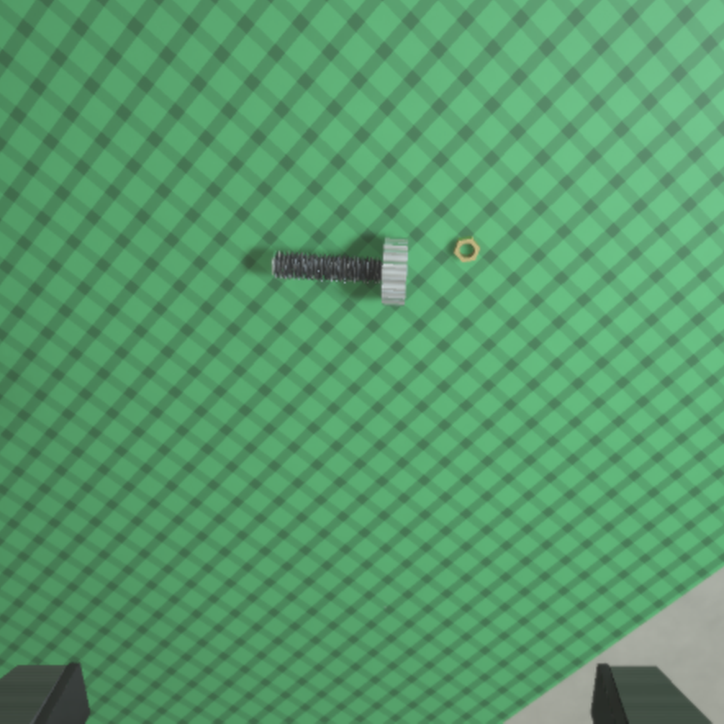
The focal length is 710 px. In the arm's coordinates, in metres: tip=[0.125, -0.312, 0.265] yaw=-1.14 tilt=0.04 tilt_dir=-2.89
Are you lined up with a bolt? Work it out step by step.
Bolt: pixel (351, 269)
Going straight down, the gripper lands at: (395, 267)
Gap right in the image: about -0.019 m
Gap up in the image: about -0.005 m
Image right, in the arm's axes = (cos(yaw), sin(yaw)) = (cos(-1.14), sin(-1.14)) = (0.418, -0.909)
Image up, in the arm's axes = (-sin(yaw), cos(yaw)) = (0.909, 0.418)
Move = gap right * image right + gap up * image up = -0.019 * (0.418, -0.909) + (-0.005) * (0.909, 0.418) = (-0.012, 0.015) m
New position = tip + move = (0.125, -0.312) + (-0.012, 0.015) = (0.113, -0.297) m
Distance to move = sqrt((-0.012)^2 + 0.015^2) = 0.019 m
Lined up (within 0.02 m)? 0.019 < 0.02, so yes
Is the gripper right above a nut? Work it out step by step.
Nut: pixel (467, 256)
Going straight down, the gripper lands at: (395, 267)
Gap right in the image: about 0.030 m
Gap up in the image: about -0.003 m
Image right, in the arm's axes = (cos(yaw), sin(yaw)) = (cos(-1.14), sin(-1.14)) = (0.418, -0.909)
Image up, in the arm's axes = (-sin(yaw), cos(yaw)) = (0.909, 0.418)
Move = gap right * image right + gap up * image up = 0.030 * (0.418, -0.909) + (-0.003) * (0.909, 0.418) = (0.010, -0.029) m
New position = tip + move = (0.125, -0.312) + (0.010, -0.029) = (0.135, -0.341) m
Distance to move = sqrt(0.010^2 + (-0.029)^2) = 0.031 m
Lined up (within 0.02 m)? 0.031 >= 0.02, so no
